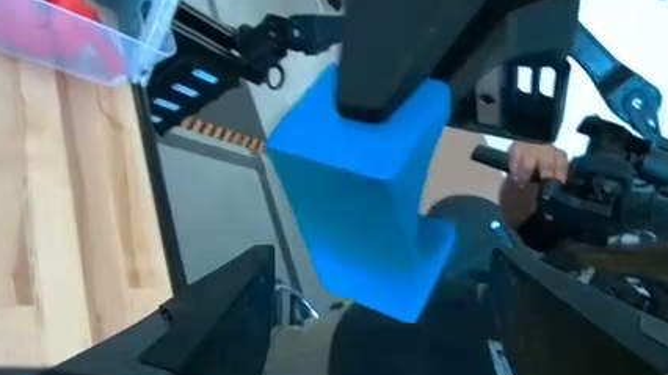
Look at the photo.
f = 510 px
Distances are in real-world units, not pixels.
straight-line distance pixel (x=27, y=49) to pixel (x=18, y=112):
2.7 in
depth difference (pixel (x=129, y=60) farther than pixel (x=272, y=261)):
17.6 in
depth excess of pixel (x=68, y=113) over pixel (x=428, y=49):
15.1 in
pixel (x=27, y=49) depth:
18.6 in
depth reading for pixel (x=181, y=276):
20.5 in
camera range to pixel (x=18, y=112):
17.6 in
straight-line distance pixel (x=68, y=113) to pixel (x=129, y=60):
3.5 in
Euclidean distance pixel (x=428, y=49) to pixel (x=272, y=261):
2.2 in
